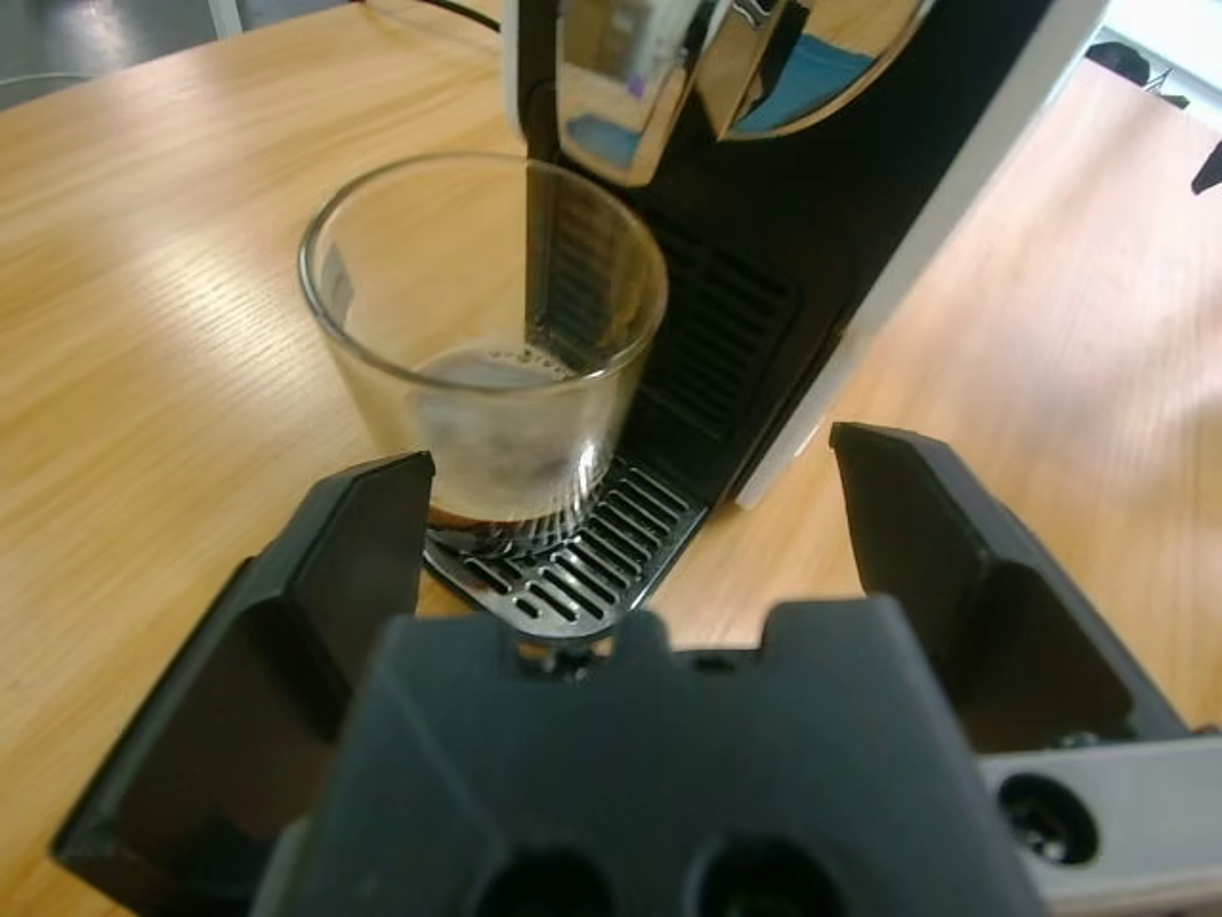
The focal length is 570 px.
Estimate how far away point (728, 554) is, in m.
0.210
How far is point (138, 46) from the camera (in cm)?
152.5
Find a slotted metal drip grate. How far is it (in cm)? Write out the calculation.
Location: (569, 591)
Opposite edges: (479, 605), (698, 506)
Span in pixels = sqrt((698 - 479)**2 + (605 - 506)**2) = 240 px
Actual span ~ 7.6 cm
Distance = focal length * actual span / span in pixels = 570 * 7.6 / 240 = 18.1 cm
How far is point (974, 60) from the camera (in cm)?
8.3
